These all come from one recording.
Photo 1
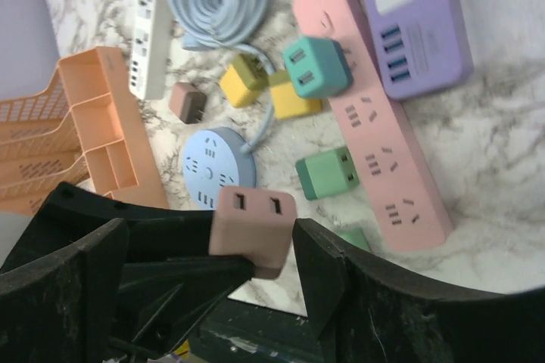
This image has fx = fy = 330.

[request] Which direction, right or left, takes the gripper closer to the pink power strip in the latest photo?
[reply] right
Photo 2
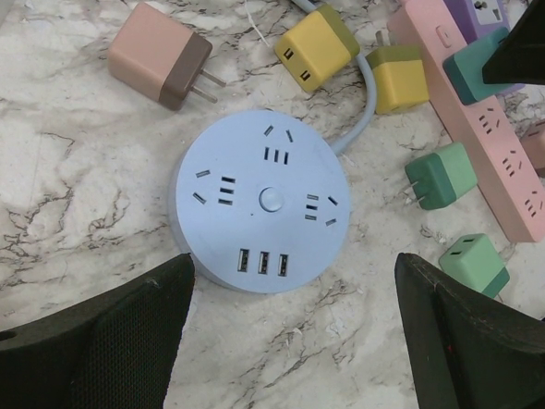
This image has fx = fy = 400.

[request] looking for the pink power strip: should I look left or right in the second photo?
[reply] right
